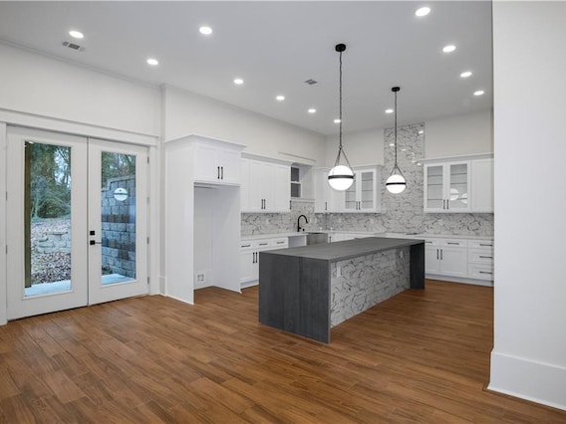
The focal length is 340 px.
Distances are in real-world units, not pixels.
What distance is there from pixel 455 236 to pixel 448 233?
1.37 feet

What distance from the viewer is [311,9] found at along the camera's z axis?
339 cm

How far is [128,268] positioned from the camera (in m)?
5.21

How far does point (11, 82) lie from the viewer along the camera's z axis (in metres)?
4.06

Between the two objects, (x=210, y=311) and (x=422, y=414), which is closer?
(x=422, y=414)

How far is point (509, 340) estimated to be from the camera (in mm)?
2580

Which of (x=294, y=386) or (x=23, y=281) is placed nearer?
(x=294, y=386)

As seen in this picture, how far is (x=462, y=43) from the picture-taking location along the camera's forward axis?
4051 millimetres

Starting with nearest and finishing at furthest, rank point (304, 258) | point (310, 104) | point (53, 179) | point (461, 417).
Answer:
point (461, 417) < point (304, 258) < point (53, 179) < point (310, 104)

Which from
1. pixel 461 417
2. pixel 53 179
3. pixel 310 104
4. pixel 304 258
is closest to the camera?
pixel 461 417

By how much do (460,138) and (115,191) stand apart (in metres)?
6.54

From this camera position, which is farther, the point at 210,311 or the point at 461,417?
the point at 210,311

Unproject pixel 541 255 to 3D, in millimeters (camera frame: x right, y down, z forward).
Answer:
(1824, 306, 2442)

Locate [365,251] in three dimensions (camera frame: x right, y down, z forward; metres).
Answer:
(0.99, 0.48, 4.14)

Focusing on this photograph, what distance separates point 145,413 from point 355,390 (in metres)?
1.49

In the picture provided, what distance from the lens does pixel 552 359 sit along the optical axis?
243cm

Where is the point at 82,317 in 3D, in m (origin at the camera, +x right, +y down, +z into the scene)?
(-2.54, 1.33, 4.27)

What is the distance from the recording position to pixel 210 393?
8.22 ft

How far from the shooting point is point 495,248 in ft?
8.61

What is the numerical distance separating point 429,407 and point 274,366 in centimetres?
124

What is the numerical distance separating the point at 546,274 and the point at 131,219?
16.6ft

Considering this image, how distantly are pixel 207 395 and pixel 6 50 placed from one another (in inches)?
180

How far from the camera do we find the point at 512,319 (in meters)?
2.56
